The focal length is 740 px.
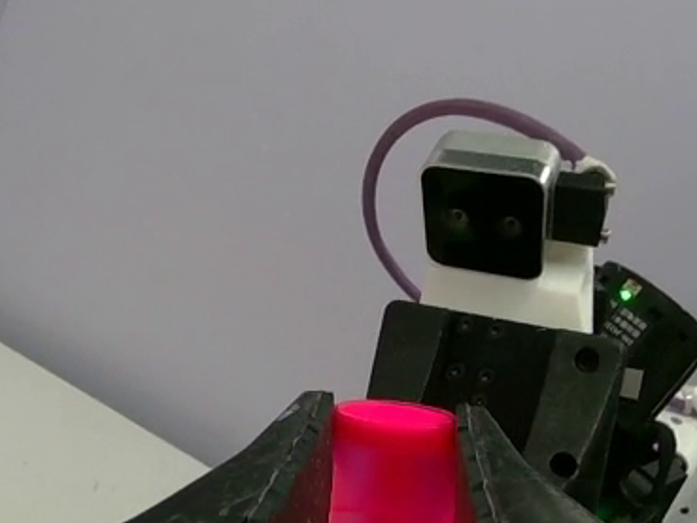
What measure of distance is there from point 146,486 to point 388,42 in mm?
493

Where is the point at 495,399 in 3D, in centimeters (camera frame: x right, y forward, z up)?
(4.6, 22.6, -4.3)

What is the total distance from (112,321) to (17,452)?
0.661 ft

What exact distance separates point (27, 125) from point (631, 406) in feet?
2.522

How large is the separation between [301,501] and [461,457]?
26 millimetres

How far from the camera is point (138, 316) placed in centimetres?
85.3

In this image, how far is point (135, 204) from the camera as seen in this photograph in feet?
2.755

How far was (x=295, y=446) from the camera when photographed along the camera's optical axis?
114mm

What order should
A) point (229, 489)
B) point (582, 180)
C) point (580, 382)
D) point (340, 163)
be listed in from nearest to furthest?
point (229, 489)
point (580, 382)
point (582, 180)
point (340, 163)

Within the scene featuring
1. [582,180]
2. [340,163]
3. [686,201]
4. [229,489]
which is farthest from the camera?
[340,163]

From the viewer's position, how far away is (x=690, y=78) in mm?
662

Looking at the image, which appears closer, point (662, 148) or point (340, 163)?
point (662, 148)

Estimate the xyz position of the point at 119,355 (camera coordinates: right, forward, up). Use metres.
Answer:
(-0.258, 0.865, -0.109)

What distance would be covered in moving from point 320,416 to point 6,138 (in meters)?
0.845

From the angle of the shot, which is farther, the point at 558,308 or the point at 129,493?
the point at 129,493

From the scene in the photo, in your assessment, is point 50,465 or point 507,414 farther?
point 50,465

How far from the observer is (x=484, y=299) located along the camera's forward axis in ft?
0.820

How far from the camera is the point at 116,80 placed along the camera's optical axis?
0.829 meters

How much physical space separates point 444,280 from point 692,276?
0.511 meters

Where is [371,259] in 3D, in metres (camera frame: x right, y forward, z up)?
(0.025, 0.784, 0.001)

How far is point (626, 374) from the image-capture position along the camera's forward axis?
0.225 metres

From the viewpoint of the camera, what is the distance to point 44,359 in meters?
0.894

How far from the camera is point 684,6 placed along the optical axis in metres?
0.658
